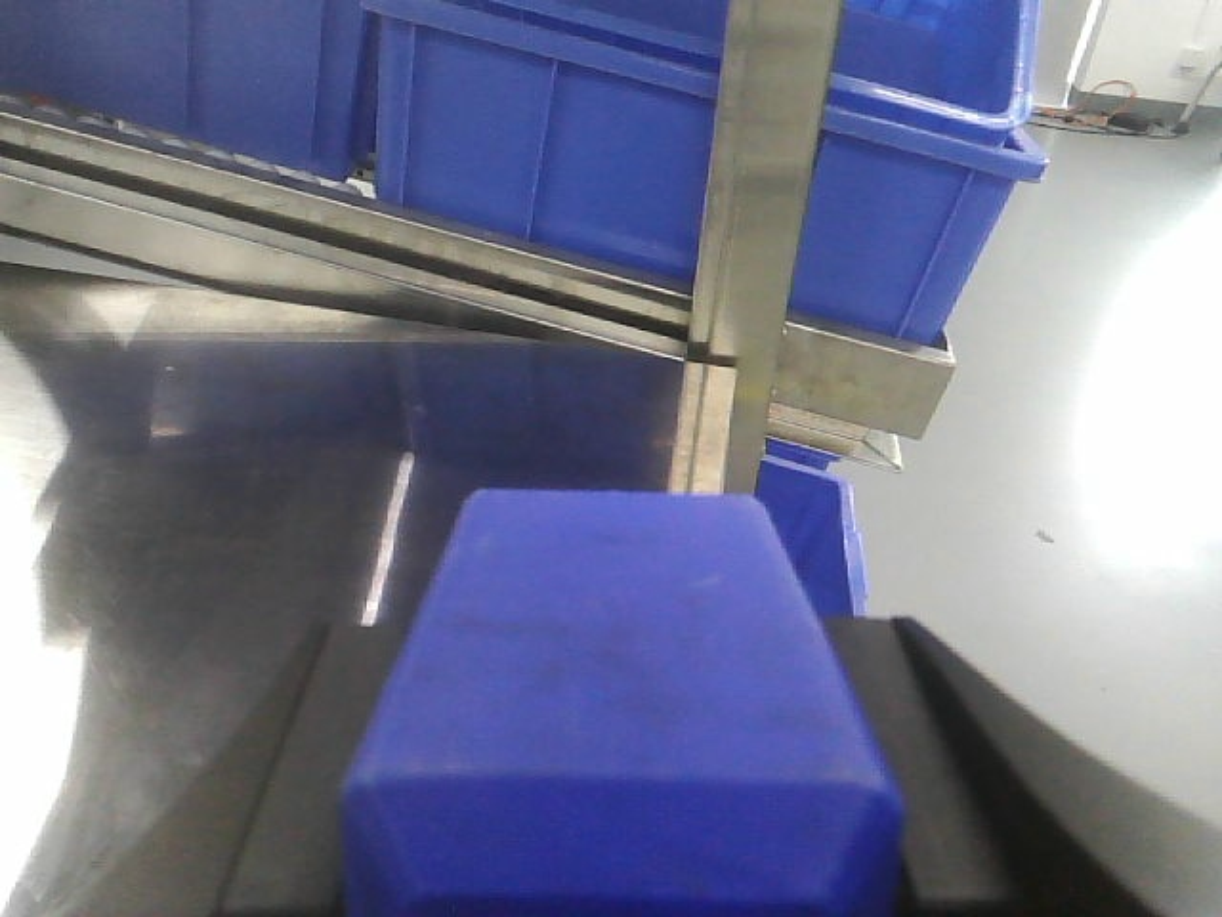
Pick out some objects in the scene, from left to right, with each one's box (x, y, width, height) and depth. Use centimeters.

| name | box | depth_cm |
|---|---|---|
| blue plastic bin | [0, 0, 374, 178] | 73.3 |
| blue plastic bin | [367, 0, 679, 344] | 67.2 |
| blue plastic bin | [453, 0, 586, 145] | 80.0 |

